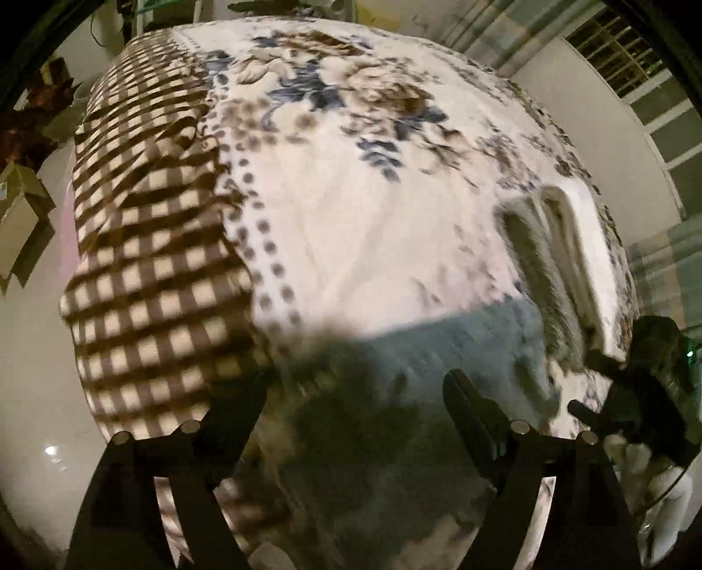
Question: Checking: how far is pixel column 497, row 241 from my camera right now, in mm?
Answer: 376 mm

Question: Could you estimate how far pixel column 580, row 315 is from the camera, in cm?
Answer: 30.9 cm

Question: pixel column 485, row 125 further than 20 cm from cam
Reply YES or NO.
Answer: YES

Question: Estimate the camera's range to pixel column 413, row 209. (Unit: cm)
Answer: 31.8 cm

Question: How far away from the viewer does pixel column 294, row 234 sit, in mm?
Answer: 251 mm

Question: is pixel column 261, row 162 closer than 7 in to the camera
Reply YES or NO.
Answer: NO

